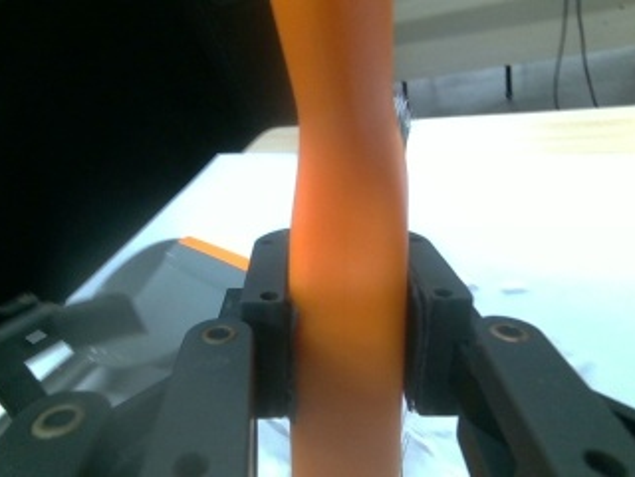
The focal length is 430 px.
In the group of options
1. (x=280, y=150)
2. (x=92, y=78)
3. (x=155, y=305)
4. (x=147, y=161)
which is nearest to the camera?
(x=155, y=305)

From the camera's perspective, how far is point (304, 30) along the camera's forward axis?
7.1 centimetres

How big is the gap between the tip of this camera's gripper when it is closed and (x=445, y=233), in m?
0.237

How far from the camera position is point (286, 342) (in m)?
0.078

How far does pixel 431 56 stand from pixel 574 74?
425 millimetres

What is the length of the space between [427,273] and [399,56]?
158.3cm

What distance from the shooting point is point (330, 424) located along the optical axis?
0.083 metres

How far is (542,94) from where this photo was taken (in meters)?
1.634

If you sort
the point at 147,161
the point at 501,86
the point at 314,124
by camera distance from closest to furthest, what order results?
1. the point at 314,124
2. the point at 147,161
3. the point at 501,86

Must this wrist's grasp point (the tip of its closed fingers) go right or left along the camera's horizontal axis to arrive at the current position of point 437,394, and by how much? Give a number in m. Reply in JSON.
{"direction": "right", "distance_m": 0.018}

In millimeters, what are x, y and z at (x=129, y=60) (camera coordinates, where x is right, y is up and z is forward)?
(-453, 430, 1018)

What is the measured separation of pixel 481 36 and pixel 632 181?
3.972ft

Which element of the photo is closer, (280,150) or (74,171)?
(280,150)

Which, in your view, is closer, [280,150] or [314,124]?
[314,124]

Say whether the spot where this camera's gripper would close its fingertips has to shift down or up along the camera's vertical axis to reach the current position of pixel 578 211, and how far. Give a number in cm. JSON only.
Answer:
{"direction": "up", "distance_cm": 2.5}

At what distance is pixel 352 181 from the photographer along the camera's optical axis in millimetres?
76

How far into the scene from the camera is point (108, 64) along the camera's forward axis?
965mm

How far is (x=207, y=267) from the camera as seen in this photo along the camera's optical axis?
410mm

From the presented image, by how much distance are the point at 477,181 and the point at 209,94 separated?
3.440 feet

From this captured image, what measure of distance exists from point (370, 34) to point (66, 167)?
3.139 feet

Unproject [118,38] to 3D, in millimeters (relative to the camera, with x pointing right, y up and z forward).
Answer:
(-472, 472, 994)

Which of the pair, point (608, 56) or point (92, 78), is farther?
point (608, 56)

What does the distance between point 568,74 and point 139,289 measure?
1.357 metres

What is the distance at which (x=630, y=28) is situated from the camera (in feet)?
3.757

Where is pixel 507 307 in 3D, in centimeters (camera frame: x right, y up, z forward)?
(11.4, -4.1, 26.5)

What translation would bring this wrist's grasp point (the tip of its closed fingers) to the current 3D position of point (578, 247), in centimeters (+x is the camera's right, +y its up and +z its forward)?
(16.1, 0.1, 16.6)

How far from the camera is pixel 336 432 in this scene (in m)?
0.083
